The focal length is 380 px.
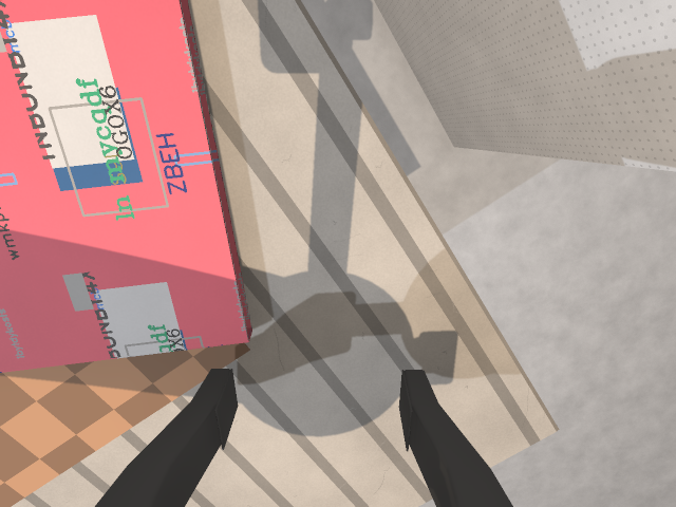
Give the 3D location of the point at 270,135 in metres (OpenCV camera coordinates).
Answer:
(-0.024, -0.042, 0.136)

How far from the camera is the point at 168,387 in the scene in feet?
0.540

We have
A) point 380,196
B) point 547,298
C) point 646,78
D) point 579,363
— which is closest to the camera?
point 380,196

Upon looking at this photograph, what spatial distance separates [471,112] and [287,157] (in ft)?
1.880

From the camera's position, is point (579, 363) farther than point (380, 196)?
Yes

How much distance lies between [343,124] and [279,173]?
0.030 m

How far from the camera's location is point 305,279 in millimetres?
154

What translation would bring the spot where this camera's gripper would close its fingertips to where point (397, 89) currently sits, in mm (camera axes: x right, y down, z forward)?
(130, -391, 619)

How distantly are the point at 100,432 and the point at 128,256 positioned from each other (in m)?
0.092

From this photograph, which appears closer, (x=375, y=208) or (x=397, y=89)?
(x=375, y=208)

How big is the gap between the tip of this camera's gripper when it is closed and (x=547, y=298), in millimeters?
952

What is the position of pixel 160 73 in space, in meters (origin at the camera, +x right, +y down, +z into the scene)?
(-0.056, -0.056, 0.118)

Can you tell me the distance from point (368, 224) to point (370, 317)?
0.133 ft

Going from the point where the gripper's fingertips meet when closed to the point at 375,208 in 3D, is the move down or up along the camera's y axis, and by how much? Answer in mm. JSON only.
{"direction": "up", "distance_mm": 73}

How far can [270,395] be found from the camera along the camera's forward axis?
0.170 meters

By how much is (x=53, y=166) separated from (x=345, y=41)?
73.6cm

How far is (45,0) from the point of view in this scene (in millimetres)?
111

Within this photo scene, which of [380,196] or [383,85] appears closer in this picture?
[380,196]

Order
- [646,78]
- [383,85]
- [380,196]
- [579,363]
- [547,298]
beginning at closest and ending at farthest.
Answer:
[380,196] < [646,78] < [383,85] < [547,298] < [579,363]

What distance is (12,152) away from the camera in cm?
12.3

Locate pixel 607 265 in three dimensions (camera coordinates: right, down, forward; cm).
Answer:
(65.9, 3.0, 92.5)

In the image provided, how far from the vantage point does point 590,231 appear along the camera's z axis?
0.895 m

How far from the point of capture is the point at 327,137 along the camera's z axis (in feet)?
0.452

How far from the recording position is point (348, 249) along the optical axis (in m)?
0.151

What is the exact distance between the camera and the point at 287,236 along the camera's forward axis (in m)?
0.148

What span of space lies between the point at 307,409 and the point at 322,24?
75.7 cm
